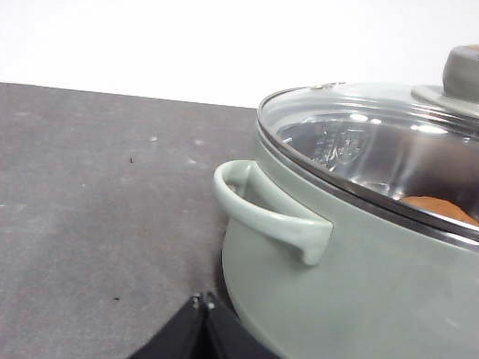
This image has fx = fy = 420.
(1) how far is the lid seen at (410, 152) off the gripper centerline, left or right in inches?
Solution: right by 6.5
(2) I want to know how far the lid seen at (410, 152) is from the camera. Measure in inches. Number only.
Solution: 13.2
